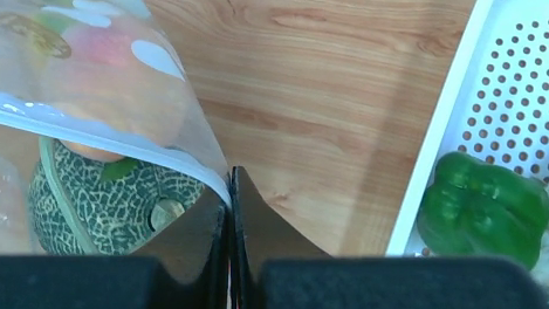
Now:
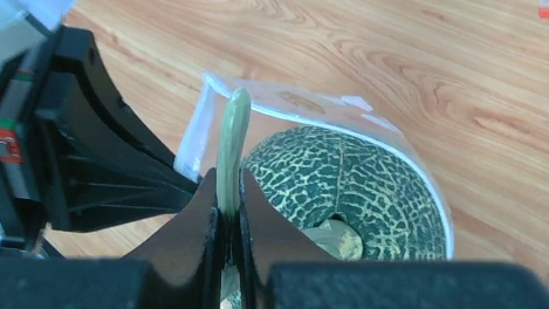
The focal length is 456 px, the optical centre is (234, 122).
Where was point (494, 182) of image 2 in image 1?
[305, 77]
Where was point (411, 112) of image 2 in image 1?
[210, 29]
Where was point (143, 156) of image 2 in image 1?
moved
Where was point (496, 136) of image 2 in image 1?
[297, 31]
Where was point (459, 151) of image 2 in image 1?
[265, 56]
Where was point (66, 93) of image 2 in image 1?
out of view
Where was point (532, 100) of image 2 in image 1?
out of view
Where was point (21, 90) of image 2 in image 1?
out of view
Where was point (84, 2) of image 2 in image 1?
out of view
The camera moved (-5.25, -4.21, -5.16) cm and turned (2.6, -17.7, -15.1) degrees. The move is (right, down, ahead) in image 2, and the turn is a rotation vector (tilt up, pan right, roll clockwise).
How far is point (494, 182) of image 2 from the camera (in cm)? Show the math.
Same point in image 1: (305, 77)
Lens distortion: small
Corrected for the turn = (305, 77) rotated by (-2.6, 17.7, 15.1) degrees = (468, 136)
Parallax in y = 136 − 182 = -46 px
Pixels from centre = 136 − 122 = 14 px
Depth = (focal length × move down − pixels from centre × move ahead) / parallax = (456 × (-4.21) − 14 × (-5.16)) / (-46) = (-1919.76 − (-72.24)) / (-46) = -1847.52 / (-46) = 40.2 cm
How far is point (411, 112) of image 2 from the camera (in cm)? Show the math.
Same point in image 1: (210, 29)
Lens distortion: small
Corrected for the turn = (210, 29) rotated by (-2.6, 17.7, 15.1) degrees = (375, 63)
Parallax in y = 63 − 112 = -49 px
Pixels from centre = 63 − 122 = -59 px
Depth = (focal length × move down − pixels from centre × move ahead) / parallax = (456 × (-4.21) − (-59) × (-5.16)) / (-49) = (-1919.76 − 304.44) / (-49) = -2224.2 / (-49) = 45.4 cm
